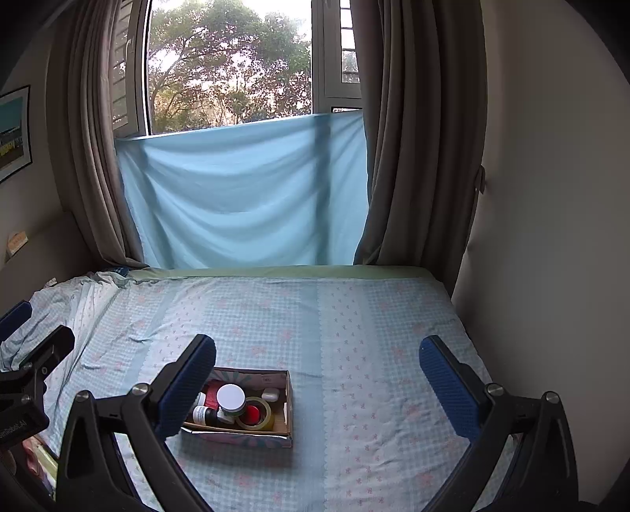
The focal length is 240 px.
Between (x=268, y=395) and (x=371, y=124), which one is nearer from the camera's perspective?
(x=268, y=395)

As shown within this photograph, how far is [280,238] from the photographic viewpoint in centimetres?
120.6

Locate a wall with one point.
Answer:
(551, 236)

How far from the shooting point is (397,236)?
952 mm

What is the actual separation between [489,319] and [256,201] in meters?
1.15

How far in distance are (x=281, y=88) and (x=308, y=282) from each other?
0.85m

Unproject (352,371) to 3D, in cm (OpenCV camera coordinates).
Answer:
(10.6, 29.3, 64.6)

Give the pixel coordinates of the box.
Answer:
[286, 398]

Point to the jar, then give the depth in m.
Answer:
(230, 398), 0.484 m

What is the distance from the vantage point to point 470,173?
745mm

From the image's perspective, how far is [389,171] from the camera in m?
0.79

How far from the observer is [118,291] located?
2.911ft

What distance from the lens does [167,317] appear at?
2.618 ft

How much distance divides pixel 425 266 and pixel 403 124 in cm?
66.3

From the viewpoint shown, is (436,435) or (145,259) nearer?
(436,435)

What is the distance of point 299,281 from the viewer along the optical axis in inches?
37.68

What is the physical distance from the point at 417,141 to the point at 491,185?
1.143 ft

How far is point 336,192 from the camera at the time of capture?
107.2 cm

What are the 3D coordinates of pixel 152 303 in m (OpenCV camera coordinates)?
(-0.694, 0.147, 0.852)

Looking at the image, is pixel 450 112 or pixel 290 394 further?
pixel 450 112
